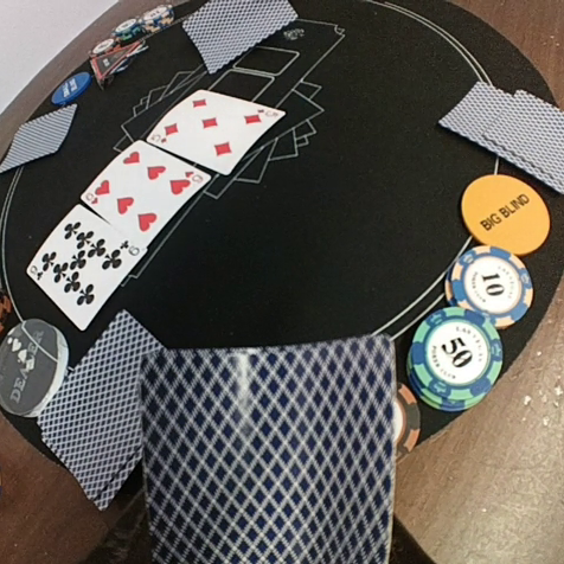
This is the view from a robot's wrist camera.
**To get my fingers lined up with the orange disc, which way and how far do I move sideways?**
12.4 cm right

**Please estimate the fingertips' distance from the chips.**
roughly 13.5 cm

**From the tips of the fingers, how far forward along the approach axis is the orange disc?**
roughly 11.1 cm

